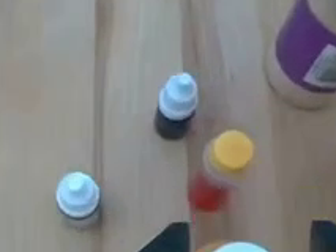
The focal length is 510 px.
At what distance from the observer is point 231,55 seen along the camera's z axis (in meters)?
0.28

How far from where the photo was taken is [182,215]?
0.25 metres

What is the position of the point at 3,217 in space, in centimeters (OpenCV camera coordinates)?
(-7.6, 4.3, 24.0)

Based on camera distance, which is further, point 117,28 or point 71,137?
point 117,28

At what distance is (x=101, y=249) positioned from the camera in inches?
9.39

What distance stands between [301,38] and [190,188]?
8.9 centimetres

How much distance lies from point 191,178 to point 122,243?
0.05m

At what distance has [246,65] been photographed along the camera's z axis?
0.928ft

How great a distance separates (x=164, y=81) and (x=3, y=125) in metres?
0.08

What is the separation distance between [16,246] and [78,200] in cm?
5.1

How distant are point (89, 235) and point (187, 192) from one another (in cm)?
5.1

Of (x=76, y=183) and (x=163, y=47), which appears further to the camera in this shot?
(x=163, y=47)

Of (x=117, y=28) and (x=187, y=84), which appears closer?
(x=187, y=84)

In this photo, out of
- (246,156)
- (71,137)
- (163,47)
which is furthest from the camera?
(163,47)

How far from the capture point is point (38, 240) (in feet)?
0.78

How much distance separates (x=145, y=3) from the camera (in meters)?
0.29

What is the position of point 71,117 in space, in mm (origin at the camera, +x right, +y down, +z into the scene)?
(-48, -4, 262)

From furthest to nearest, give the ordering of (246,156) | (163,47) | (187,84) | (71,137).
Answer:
1. (163,47)
2. (71,137)
3. (187,84)
4. (246,156)

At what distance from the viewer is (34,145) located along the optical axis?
10.05 inches

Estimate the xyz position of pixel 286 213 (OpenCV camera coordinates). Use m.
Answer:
(0.060, 0.044, 0.252)

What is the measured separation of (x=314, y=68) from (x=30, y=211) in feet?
0.49

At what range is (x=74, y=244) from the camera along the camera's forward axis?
0.782 ft

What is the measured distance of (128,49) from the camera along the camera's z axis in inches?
11.03
